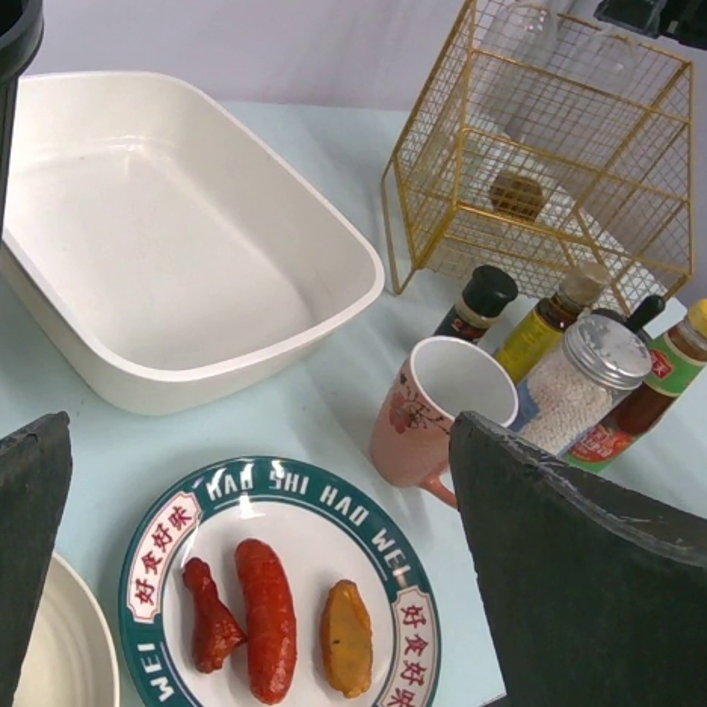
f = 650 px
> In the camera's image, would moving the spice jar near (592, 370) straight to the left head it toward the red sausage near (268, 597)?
Yes.
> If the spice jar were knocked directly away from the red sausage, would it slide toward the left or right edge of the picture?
Right.
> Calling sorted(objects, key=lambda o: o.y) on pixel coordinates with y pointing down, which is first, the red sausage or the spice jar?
The spice jar.
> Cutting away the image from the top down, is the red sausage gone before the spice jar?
No.
